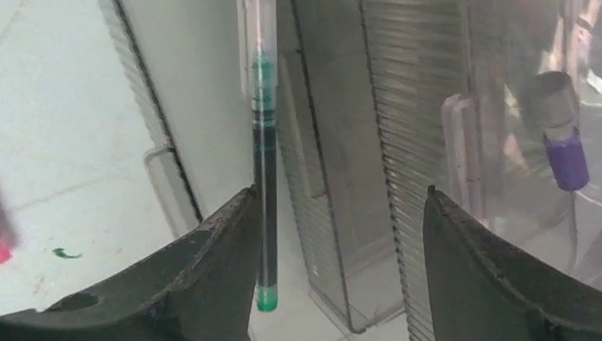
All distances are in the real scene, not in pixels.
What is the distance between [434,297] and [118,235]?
0.19m

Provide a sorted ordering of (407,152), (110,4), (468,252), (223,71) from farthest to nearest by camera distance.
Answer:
(223,71) > (110,4) > (407,152) > (468,252)

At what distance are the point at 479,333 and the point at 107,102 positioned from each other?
210 millimetres

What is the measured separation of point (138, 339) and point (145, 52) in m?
0.21

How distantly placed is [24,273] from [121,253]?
4.2cm

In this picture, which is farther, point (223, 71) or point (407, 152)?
point (223, 71)

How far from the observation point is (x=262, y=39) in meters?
0.20

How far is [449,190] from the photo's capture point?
16.1 centimetres

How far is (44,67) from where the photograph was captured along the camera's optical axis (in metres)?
0.23

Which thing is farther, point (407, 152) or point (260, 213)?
point (407, 152)

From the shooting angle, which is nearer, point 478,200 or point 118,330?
point 118,330

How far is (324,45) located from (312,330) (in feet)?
0.68

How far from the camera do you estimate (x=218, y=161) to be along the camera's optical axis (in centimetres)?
28.2

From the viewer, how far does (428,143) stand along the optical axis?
16.4 centimetres

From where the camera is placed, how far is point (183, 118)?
267 mm

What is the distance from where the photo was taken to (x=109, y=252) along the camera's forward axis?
10.71 inches

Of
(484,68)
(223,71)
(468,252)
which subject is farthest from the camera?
(223,71)

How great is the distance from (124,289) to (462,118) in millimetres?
95

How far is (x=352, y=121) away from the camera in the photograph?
0.20 m

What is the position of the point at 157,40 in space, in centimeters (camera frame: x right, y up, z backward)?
(-6.7, 6.1, -25.0)

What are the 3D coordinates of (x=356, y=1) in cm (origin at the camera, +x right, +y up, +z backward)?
(1.9, 5.6, -17.0)

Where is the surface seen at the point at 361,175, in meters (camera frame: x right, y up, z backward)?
(0.025, -0.002, -0.214)

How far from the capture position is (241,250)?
0.12 meters
